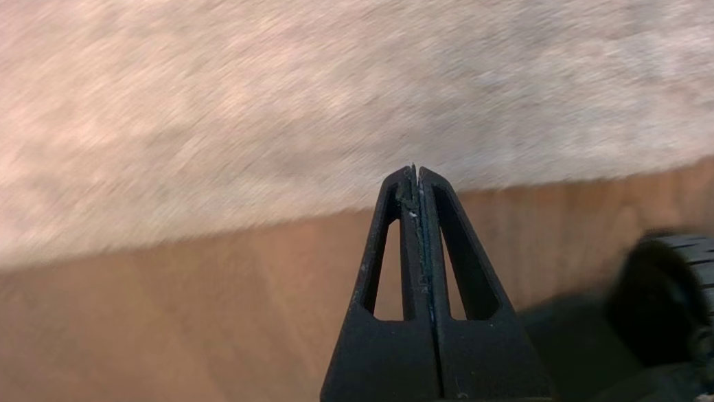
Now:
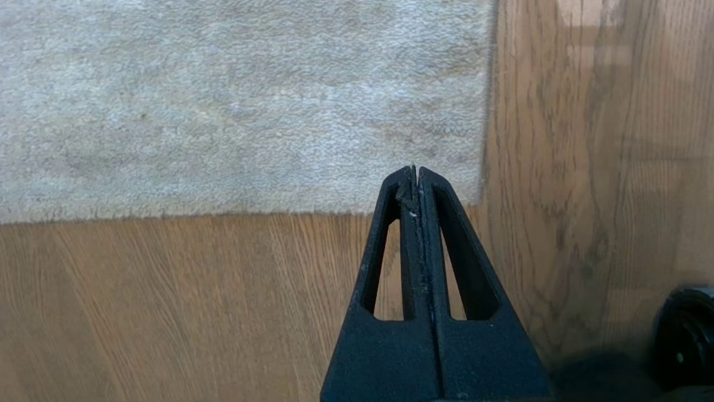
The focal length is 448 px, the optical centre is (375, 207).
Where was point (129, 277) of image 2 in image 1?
[333, 267]
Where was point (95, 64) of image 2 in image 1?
[323, 43]
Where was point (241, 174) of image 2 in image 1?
[483, 150]
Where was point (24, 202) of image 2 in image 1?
[224, 211]
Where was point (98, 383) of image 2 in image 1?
[292, 364]
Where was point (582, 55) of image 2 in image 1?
out of view
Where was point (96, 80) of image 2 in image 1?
[321, 63]
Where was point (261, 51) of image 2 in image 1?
[534, 5]
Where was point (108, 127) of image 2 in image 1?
[332, 116]
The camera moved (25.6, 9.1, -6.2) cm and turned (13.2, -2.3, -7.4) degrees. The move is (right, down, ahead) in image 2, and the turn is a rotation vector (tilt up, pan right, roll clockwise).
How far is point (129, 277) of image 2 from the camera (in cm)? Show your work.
In image 1: (333, 267)
Lens distortion: small
With the camera's turn undone = (333, 267) rotated by (-13.2, 2.3, 7.4) degrees = (334, 371)
Shift in x = 334 − 129 = 205 px
Pixels from centre = 334 − 375 = -41 px
Depth = (focal length × move right − pixels from centre × move ahead) ÷ shift = (448 × 25.6 − (-41) × (-6.2)) ÷ 205 = (11468.8 − 254.2) ÷ 205 = 11214.6 ÷ 205 = 54.7 cm
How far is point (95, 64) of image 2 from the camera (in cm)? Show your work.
In image 1: (323, 43)
Lens distortion: small
With the camera's turn undone = (323, 43) rotated by (-13.2, 2.3, 7.4) degrees = (357, 149)
Shift in x = 357 − 95 = 262 px
Pixels from centre = 357 − 375 = -18 px
Depth = (focal length × move right − pixels from centre × move ahead) ÷ shift = (448 × 25.6 − (-18) × (-6.2)) ÷ 262 = (11468.8 − 111.6) ÷ 262 = 11357.2 ÷ 262 = 43.3 cm
